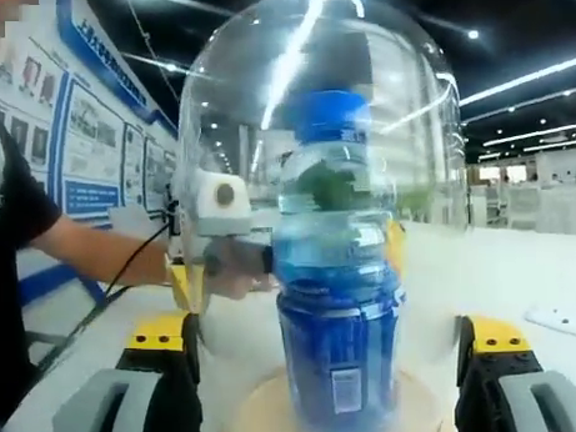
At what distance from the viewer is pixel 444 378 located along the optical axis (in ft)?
0.555

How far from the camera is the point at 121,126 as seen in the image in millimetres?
2482

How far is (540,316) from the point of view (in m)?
0.202

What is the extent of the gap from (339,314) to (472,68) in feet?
13.297

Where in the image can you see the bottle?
(334, 297)

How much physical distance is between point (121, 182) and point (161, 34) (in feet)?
5.903

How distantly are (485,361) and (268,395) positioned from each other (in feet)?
0.575

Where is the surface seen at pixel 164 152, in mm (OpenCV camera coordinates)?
(-2244, -1054, 4259)

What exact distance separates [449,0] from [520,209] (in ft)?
7.682

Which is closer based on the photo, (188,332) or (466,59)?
(188,332)

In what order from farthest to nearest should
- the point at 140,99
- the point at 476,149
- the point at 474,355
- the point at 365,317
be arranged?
1. the point at 476,149
2. the point at 140,99
3. the point at 365,317
4. the point at 474,355

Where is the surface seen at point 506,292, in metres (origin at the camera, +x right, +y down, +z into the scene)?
(0.341, 0.137, 0.303)

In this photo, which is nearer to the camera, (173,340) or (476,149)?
(173,340)

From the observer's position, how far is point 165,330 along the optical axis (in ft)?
0.299

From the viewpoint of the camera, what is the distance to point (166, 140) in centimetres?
438.2

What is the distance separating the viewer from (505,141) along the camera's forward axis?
12.803ft

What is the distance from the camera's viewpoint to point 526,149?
3.601 metres

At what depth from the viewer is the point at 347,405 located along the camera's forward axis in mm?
112

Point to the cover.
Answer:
(411, 58)
